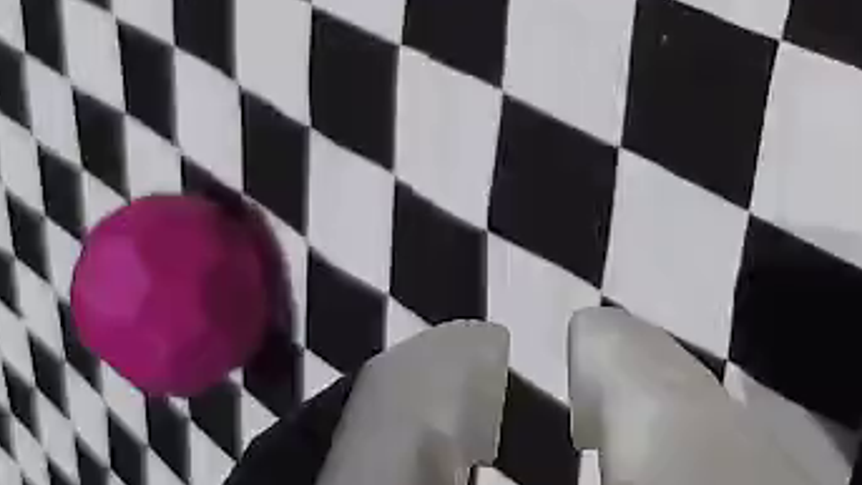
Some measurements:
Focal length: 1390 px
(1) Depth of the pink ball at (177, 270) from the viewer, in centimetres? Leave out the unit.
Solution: 21.0
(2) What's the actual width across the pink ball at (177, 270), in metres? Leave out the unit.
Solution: 0.032
